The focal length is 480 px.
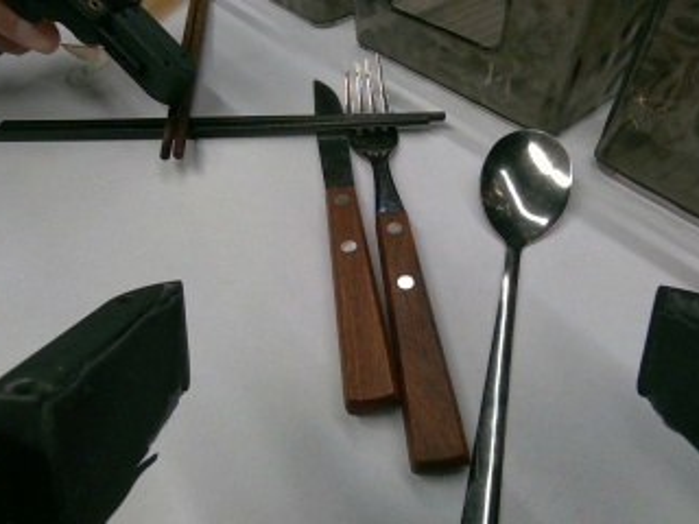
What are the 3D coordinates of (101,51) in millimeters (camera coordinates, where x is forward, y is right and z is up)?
(321, -166, 141)

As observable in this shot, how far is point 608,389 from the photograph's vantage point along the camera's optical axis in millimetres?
140

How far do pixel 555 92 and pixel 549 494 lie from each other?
164mm

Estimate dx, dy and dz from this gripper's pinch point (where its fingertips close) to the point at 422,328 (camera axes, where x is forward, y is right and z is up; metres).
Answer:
(0.038, 0.011, -0.014)

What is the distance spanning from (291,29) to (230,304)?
228 mm

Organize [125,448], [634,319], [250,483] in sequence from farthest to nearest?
[634,319], [250,483], [125,448]

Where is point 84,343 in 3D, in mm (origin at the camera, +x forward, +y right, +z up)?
(63, -35, -11)

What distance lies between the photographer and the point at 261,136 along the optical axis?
0.792 feet

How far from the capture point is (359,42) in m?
0.29

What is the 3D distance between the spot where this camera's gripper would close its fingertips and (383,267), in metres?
0.06

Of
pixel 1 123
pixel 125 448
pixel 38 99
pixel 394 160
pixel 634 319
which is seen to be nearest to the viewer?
pixel 125 448

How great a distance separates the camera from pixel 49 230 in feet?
0.69

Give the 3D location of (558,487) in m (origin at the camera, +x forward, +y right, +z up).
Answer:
(0.124, 0.056, -0.060)

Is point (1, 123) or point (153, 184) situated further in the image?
point (1, 123)

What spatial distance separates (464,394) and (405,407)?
2.1cm

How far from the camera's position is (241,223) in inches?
7.95

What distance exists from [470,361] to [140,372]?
4.25 inches

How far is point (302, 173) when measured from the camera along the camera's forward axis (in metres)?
0.22

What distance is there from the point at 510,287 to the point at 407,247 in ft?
0.13

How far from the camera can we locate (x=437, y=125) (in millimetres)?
236

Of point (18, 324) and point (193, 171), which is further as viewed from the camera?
point (193, 171)

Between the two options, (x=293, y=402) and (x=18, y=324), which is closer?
(x=293, y=402)

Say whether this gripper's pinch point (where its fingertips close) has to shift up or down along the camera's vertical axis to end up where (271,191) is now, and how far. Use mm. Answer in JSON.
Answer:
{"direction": "up", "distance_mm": 38}

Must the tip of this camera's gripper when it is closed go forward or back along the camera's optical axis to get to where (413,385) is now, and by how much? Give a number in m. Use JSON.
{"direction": "forward", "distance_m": 0.026}

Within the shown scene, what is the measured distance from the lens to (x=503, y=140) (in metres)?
0.19

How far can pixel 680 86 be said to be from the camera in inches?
6.35

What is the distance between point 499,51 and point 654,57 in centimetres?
6.9
